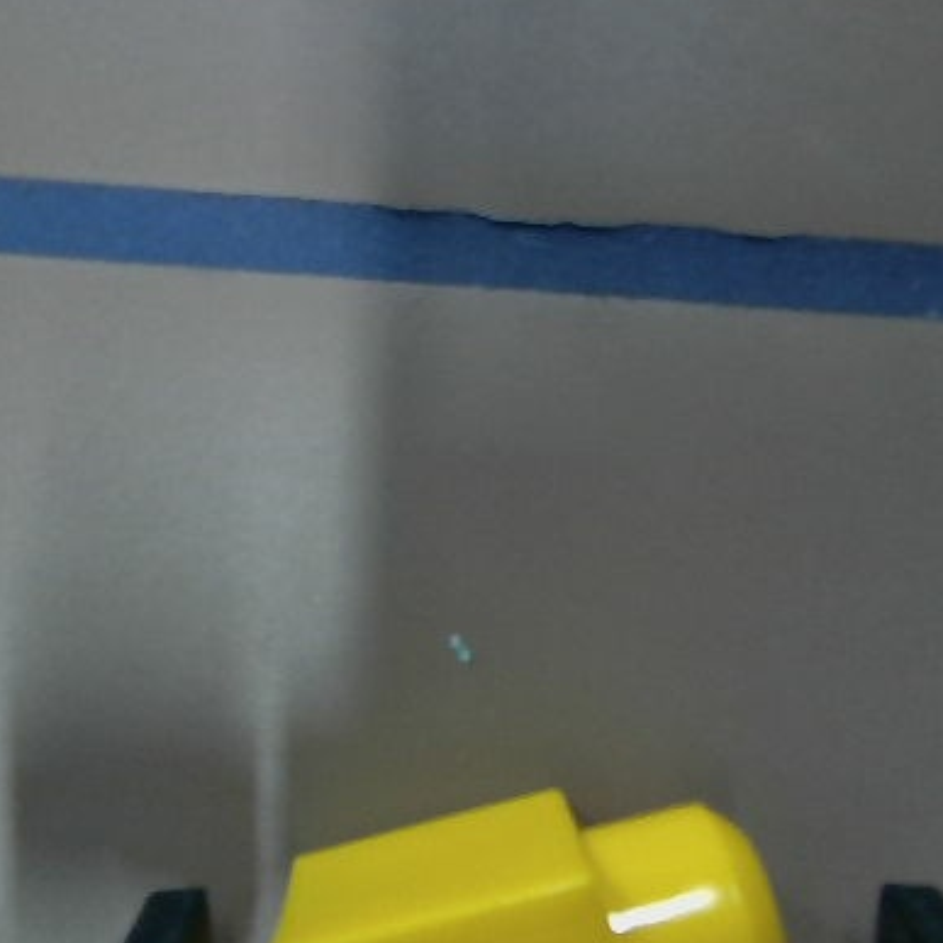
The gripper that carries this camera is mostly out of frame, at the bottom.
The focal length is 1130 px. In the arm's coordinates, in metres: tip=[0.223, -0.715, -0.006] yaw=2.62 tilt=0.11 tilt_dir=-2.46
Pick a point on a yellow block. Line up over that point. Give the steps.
Yellow block: at (532, 932)
Going straight down, the gripper lands at: (549, 904)
Gap right in the picture ≈ -0.006 m
Gap up in the picture ≈ 0.010 m, ignoring height (the point only appears below the landing spot because of the viewpoint)
Picture right, in the arm's axes = (cos(yaw), sin(yaw)) = (cos(2.62), sin(2.62)) = (-0.867, 0.498)
Picture up, in the arm's axes = (-sin(yaw), cos(yaw)) = (-0.498, -0.867)
Move = gap right × picture right + gap up × picture up = -0.006 × (-0.867, 0.498) + 0.010 × (-0.498, -0.867) = (0.000, -0.012) m
New position = tip + move = (0.223, -0.715) + (0.000, -0.012) = (0.223, -0.727) m
Length of the move = √(0.000² + (-0.012)²) = 0.012 m
Lined up to begin with (within 0.02 m)? 0.012 < 0.02, so yes
